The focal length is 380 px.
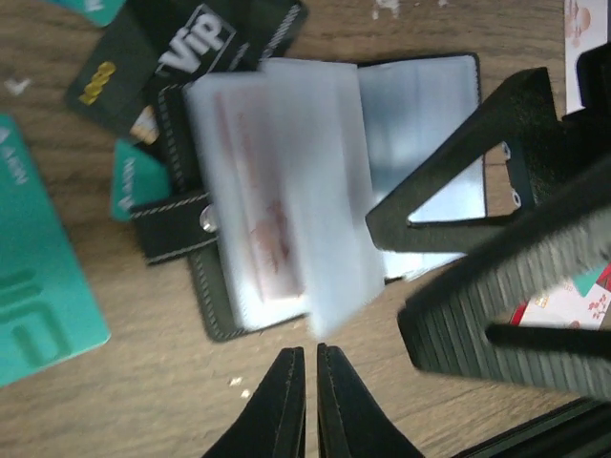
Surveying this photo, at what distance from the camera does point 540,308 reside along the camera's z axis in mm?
240

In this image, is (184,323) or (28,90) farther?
(184,323)

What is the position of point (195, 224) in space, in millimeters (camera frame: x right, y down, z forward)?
(-41, -3, 134)

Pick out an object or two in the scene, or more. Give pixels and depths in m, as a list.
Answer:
- big teal card [33, 296]: 0.129 m
- black VIP card [205, 43]: 0.138 m

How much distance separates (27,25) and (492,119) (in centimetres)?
15.3

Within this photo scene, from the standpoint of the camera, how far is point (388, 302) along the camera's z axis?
7.55 inches

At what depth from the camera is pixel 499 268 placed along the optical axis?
6.4 centimetres

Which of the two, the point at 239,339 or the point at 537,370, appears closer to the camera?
the point at 537,370

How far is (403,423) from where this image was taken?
0.688 ft

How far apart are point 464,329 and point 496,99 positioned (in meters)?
0.089

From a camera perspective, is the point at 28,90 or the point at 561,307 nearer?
the point at 28,90

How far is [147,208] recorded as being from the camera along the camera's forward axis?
12.8 cm

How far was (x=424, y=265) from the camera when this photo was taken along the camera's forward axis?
18.1cm

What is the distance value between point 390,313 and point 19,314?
157mm

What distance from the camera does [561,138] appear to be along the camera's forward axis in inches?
4.89

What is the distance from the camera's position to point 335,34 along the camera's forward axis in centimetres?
15.9

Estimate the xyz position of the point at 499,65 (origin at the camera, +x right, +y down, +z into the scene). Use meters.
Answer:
(0.101, -0.089, 0.197)

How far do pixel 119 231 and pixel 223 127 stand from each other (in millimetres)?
55
